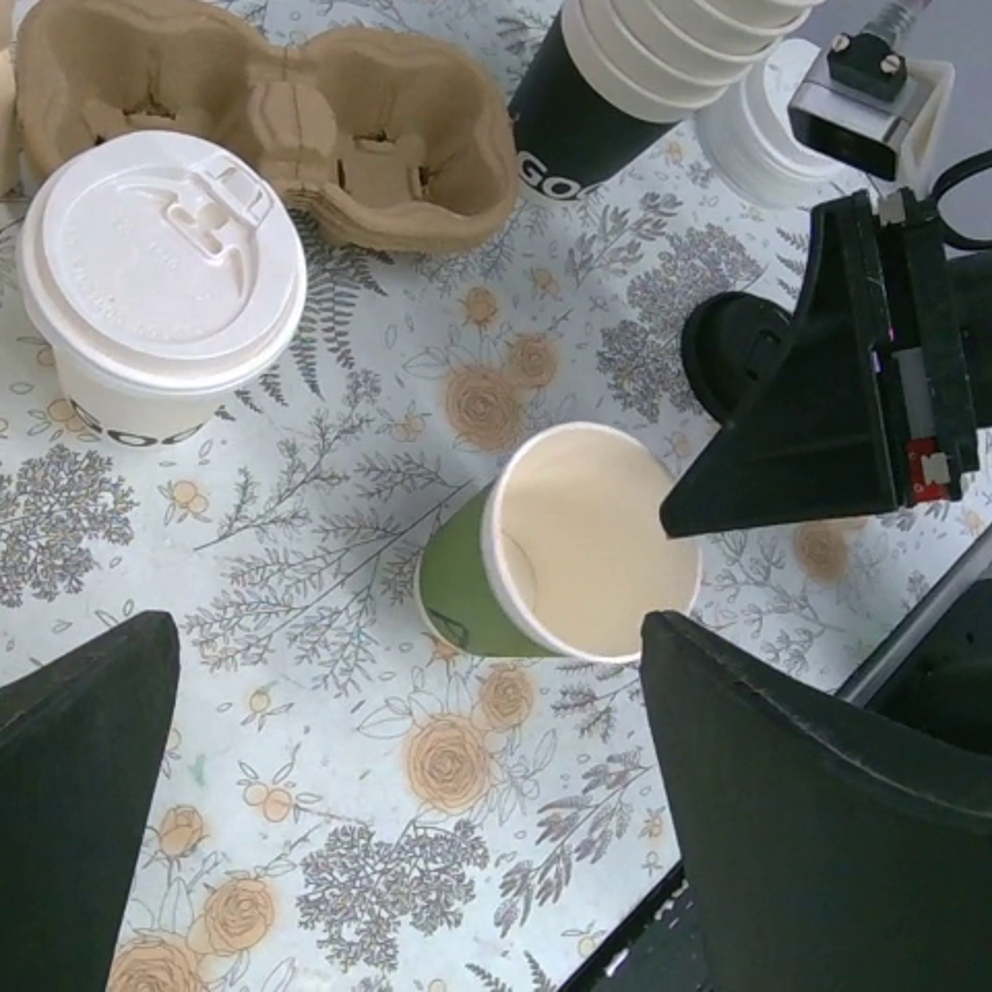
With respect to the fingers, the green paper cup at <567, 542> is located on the right.
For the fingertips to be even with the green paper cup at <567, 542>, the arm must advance 14 cm.
